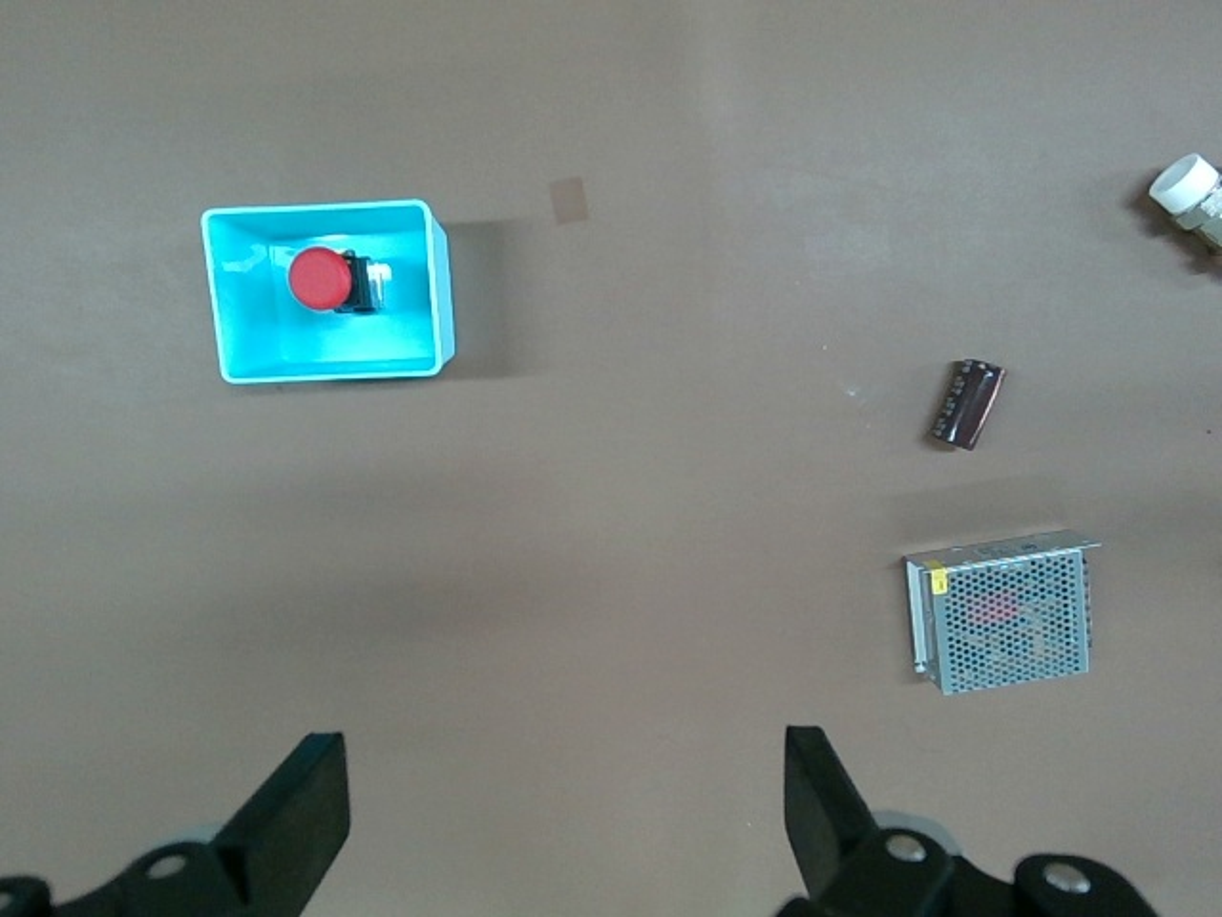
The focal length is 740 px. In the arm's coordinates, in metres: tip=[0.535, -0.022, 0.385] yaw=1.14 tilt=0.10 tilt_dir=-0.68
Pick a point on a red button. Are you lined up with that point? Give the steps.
Red button: at (319, 277)
Where the gripper would land: (616, 450)
Gap right in the image: about -0.177 m
Gap up in the image: about 0.124 m
Image right, in the arm's axes = (cos(yaw), sin(yaw)) = (cos(1.14), sin(1.14)) = (0.418, 0.909)
Image up, in the arm's axes = (-sin(yaw), cos(yaw)) = (-0.909, 0.418)
Move = gap right * image right + gap up * image up = -0.177 * (0.418, 0.909) + 0.124 * (-0.909, 0.418) = (-0.187, -0.109) m
Goal = tip + move = (0.535, -0.022) + (-0.187, -0.109) = (0.348, -0.131) m
Length of the move = sqrt((-0.187)^2 + (-0.109)^2) = 0.216 m
Lined up (within 0.02 m)? 0.216 >= 0.02, so no
